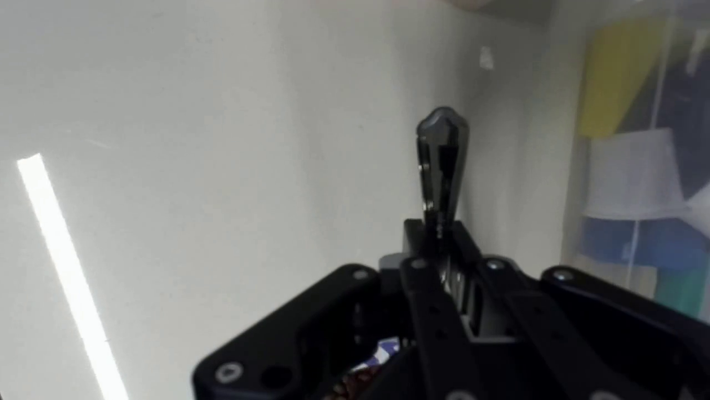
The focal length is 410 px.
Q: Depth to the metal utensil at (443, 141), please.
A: About 15.6 cm.
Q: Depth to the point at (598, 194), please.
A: About 22.1 cm.
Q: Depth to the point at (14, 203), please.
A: About 20.3 cm.
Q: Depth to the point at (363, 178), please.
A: About 23.2 cm.
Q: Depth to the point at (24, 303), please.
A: About 21.4 cm.
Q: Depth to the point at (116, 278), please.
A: About 21.9 cm.
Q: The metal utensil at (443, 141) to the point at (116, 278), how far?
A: About 18.6 cm.
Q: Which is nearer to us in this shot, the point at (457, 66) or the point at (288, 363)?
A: The point at (288, 363).
